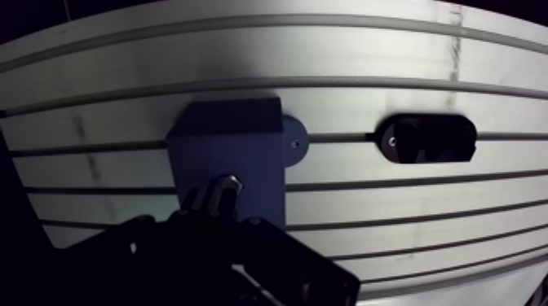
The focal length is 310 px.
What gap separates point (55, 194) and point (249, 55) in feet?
0.887

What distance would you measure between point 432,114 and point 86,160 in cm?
33.5

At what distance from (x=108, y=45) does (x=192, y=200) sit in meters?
0.165

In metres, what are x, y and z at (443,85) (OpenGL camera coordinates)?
(0.155, 0.069, -0.244)

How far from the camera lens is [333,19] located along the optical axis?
8.72 inches

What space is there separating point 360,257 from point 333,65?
0.223 m

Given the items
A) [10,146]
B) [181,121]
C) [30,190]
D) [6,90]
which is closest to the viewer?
[181,121]

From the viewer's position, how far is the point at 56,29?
212 mm

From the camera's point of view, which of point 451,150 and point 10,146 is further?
point 10,146

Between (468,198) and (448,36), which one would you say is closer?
(448,36)

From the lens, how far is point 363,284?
368mm

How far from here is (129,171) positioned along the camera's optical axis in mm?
282

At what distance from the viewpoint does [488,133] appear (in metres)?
0.266

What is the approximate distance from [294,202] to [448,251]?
22.2cm

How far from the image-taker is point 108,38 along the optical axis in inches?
8.83

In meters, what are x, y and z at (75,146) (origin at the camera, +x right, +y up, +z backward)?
(-0.200, 0.015, -0.275)

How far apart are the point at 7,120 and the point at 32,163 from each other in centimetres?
5.8

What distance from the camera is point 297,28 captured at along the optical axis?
22.1cm

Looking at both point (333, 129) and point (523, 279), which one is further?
point (523, 279)

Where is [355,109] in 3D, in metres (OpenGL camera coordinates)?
(0.071, 0.043, -0.252)

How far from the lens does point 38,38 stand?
0.701ft

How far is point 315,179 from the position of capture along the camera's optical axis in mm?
286

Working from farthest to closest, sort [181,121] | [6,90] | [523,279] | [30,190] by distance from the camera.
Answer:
[523,279] > [30,190] > [6,90] > [181,121]
